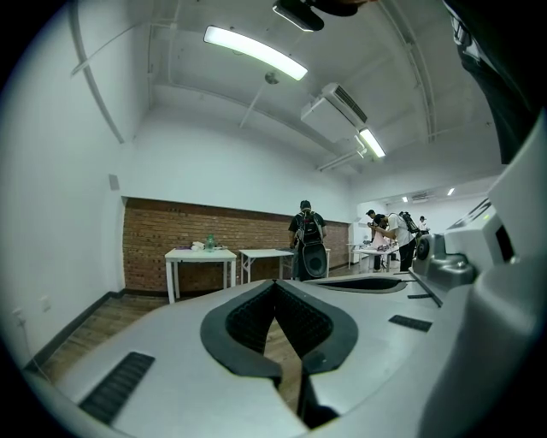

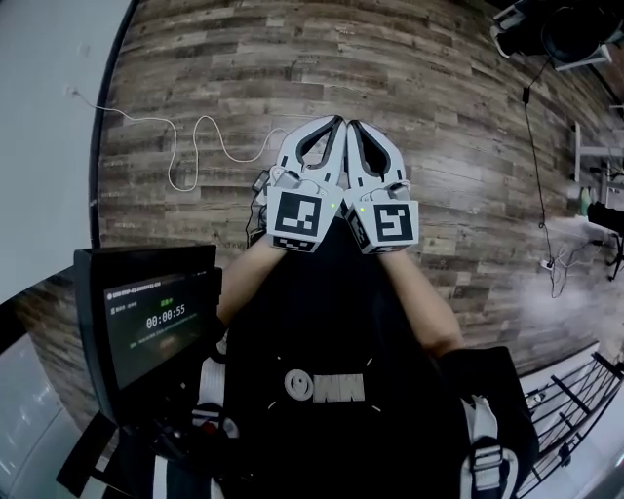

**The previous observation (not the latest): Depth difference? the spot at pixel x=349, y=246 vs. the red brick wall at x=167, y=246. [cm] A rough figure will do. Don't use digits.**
two hundred seventeen centimetres

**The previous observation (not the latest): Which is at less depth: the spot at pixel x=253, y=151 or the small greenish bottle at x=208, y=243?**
the small greenish bottle at x=208, y=243

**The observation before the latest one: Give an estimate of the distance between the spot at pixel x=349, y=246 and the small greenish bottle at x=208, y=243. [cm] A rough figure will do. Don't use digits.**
three hundred ninety-five centimetres

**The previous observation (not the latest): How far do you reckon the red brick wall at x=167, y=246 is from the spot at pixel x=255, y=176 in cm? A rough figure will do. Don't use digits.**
one hundred seventy-eight centimetres

